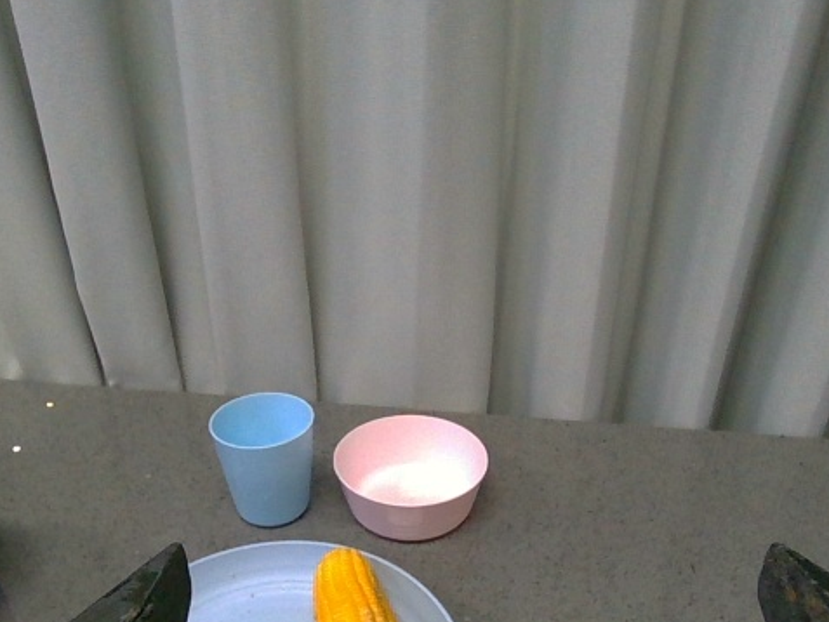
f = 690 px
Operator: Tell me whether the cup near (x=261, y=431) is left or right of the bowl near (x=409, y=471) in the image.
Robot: left
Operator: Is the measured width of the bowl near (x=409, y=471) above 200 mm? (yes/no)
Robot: no
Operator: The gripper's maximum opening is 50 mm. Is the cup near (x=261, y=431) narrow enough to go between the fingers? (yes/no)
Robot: no
